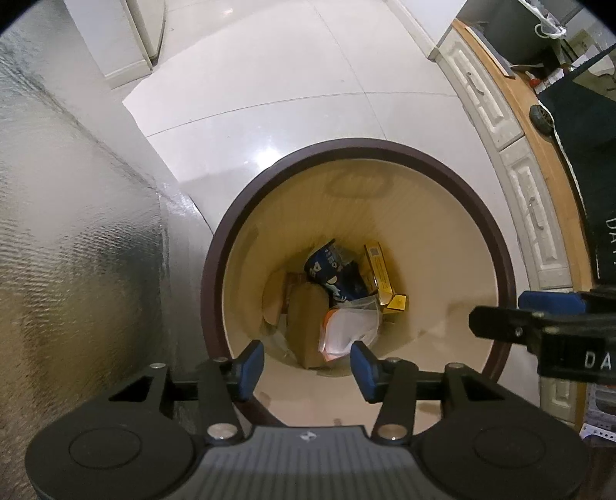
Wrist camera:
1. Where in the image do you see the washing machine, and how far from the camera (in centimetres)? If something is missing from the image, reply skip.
skip
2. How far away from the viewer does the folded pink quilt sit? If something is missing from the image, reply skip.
skip
